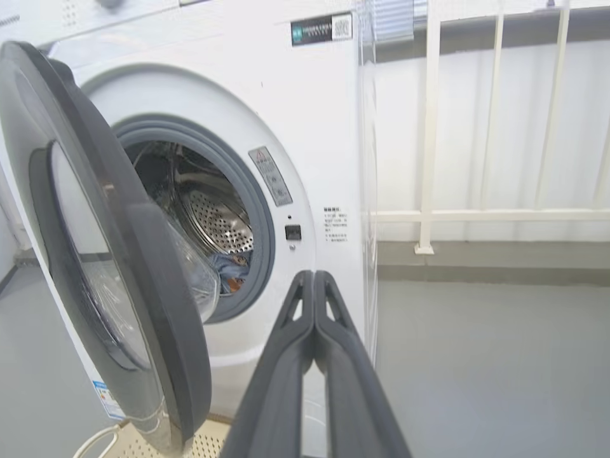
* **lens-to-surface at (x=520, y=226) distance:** 1205 mm
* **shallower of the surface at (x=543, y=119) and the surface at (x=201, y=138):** the surface at (x=201, y=138)
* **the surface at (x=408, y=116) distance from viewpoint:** 1087 mm
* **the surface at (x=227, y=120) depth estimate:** 393 mm
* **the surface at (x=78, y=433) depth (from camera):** 660 mm
